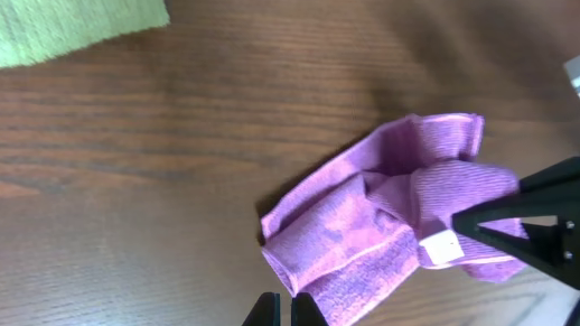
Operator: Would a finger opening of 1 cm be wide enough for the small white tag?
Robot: no
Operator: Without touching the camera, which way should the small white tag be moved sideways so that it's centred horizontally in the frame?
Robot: left
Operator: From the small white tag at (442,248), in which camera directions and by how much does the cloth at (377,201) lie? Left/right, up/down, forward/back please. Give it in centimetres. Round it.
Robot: 4 cm to the left / 3 cm up / 4 cm forward
